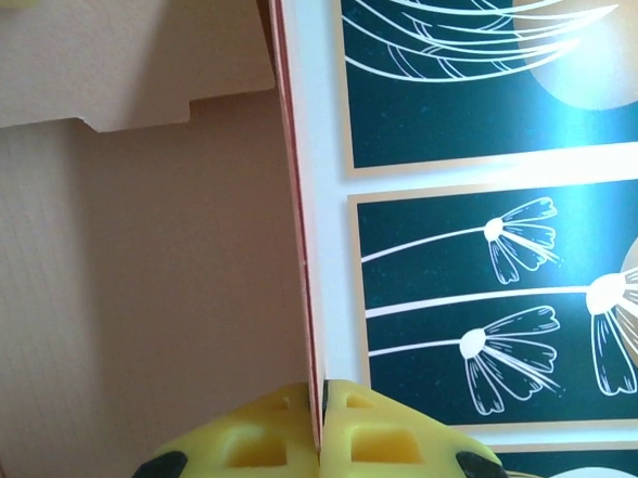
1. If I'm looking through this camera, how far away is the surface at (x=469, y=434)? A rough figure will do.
Its depth is about 57 centimeters.
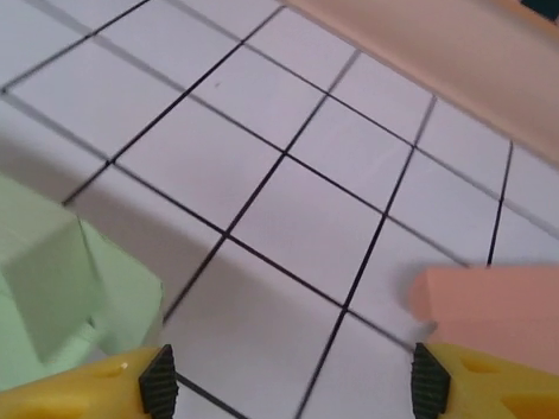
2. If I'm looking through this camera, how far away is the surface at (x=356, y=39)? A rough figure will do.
Its depth is about 54 centimeters.
